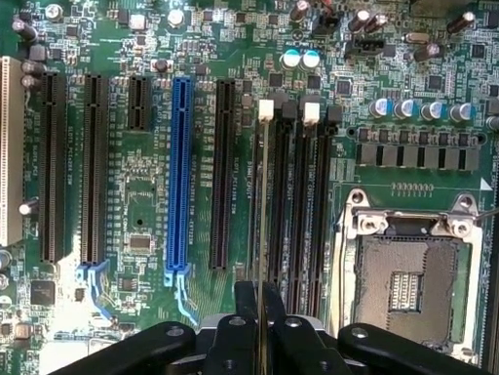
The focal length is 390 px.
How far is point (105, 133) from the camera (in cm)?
18.3
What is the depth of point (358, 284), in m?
0.192
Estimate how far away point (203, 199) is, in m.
0.190
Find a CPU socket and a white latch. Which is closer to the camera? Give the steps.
CPU socket: at (408, 274), depth ≈ 19.3 cm
White latch: at (266, 112), depth ≈ 17.0 cm
Depths: 17.0 < 19.3
Closer to the camera: white latch
